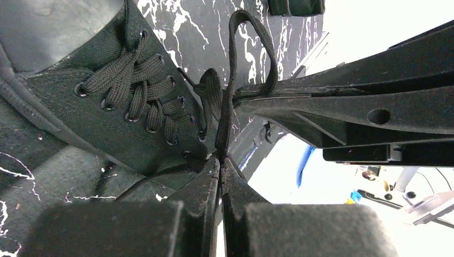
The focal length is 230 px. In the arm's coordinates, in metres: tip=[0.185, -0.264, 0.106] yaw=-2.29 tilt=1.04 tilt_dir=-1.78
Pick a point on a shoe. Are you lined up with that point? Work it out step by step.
Shoe: pixel (92, 80)
Where the gripper would land if lowered straight down: (176, 142)
Gap right in the image ≈ -0.044 m
Gap up in the image ≈ 0.052 m
Image right, in the arm's axes = (cos(yaw), sin(yaw)) = (cos(-2.29), sin(-2.29)) = (-0.659, -0.752)
Image up, in the arm's axes = (-sin(yaw), cos(yaw)) = (0.752, -0.659)
Move = gap right × image right + gap up × image up = -0.044 × (-0.659, -0.752) + 0.052 × (0.752, -0.659) = (0.068, -0.001) m
Goal = tip + move = (0.185, -0.264) + (0.068, -0.001) = (0.253, -0.265) m
Length of the move = √(0.068² + (-0.001)²) = 0.068 m
Lined up (within 0.02 m)? 0.068 ≥ 0.02, so no
